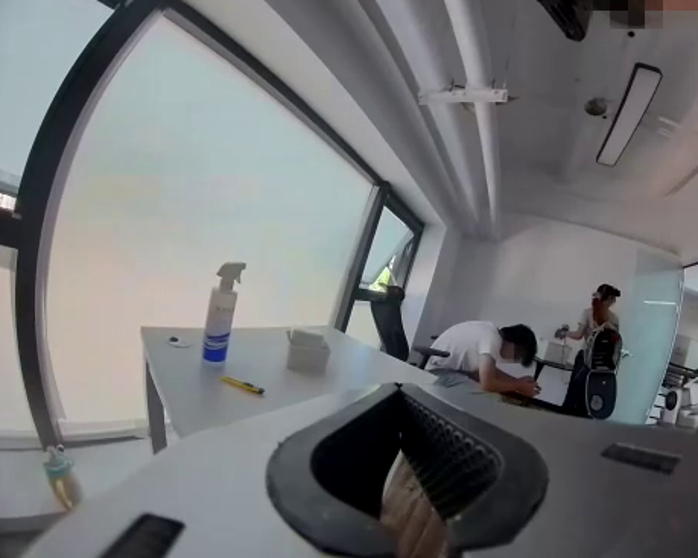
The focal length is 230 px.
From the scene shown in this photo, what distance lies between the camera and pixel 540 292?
2.222 meters

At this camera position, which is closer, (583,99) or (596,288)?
(583,99)

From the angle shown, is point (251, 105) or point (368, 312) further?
point (368, 312)

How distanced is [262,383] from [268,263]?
2.588 feet

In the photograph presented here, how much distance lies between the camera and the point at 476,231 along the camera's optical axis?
2555mm

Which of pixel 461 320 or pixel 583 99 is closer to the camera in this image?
pixel 583 99

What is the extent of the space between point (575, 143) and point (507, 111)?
893mm

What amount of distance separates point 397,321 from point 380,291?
0.285 m

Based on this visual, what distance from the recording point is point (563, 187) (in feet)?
6.993

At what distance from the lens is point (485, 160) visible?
1.182m

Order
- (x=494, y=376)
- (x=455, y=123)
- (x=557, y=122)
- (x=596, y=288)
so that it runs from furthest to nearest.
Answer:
(x=596, y=288), (x=557, y=122), (x=494, y=376), (x=455, y=123)

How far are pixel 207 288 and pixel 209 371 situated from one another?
2.005ft

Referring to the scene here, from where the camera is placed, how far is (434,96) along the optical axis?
0.846m

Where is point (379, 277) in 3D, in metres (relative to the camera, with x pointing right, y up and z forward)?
(0.318, 0.015, 2.418)

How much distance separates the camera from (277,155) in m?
1.053

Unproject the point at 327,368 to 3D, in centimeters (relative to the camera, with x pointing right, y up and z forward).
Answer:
(-6.9, -26.9, 67.6)

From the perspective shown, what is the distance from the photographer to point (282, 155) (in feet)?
3.508

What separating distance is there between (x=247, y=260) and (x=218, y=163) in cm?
45.1

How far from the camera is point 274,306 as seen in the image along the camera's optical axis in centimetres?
129.1

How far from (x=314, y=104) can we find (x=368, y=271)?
1.492 m

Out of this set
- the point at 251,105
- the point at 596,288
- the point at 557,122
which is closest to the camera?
the point at 251,105

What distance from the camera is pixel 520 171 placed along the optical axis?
8.117ft

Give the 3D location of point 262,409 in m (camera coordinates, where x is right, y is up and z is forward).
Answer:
(-0.175, -0.250, 0.414)
